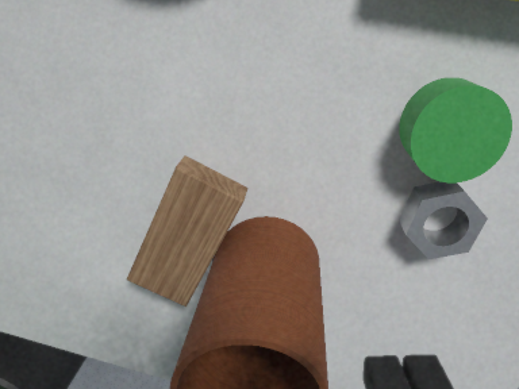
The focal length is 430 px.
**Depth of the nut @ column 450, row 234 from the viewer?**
25.6cm

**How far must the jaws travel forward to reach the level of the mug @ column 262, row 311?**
7.1cm

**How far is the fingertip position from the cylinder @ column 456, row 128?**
14.6cm

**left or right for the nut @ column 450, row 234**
right

